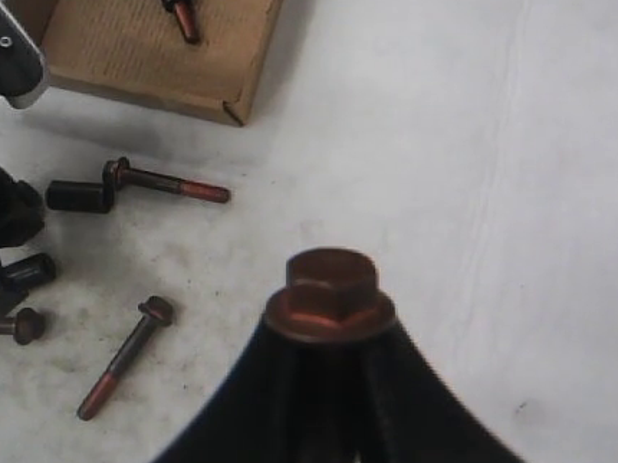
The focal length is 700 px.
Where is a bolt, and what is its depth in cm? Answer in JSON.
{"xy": [158, 312], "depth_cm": 38.7}
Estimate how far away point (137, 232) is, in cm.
41.6
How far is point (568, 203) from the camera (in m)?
0.386
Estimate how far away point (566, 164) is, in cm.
39.2
